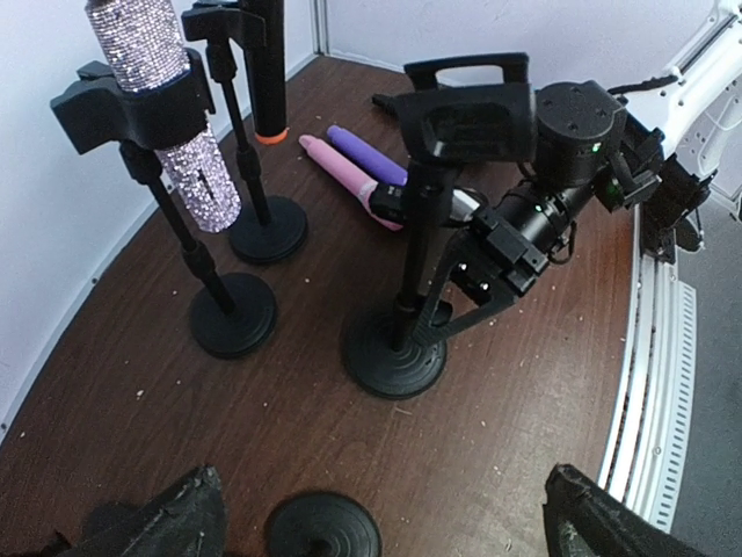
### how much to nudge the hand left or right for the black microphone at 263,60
Roughly 9.9 cm left.

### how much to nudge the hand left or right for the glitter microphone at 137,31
Roughly 11.3 cm left.

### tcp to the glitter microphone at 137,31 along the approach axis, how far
That'd be 10.0 cm.

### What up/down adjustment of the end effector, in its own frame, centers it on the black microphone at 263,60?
You'd move 14.5 cm up.

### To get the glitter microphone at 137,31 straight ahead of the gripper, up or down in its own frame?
The gripper should go up.

